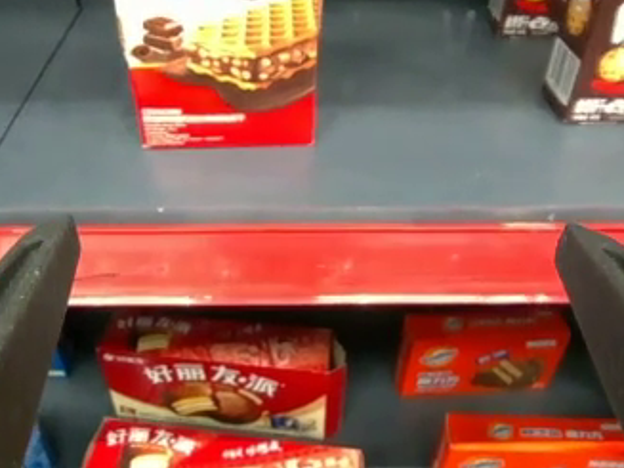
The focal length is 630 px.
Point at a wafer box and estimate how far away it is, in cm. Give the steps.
Position in the image: (224, 29)
Edge pixels: (119, 31), (319, 31)
Span in pixels = 319 - 119 = 200 px
True span ≈ 9.0 cm
Depth = focal length × true span / span in pixels = 630 × 9.0 / 200 = 28.4 cm
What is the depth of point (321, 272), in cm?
28.0
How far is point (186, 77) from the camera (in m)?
0.294
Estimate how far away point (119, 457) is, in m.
0.484
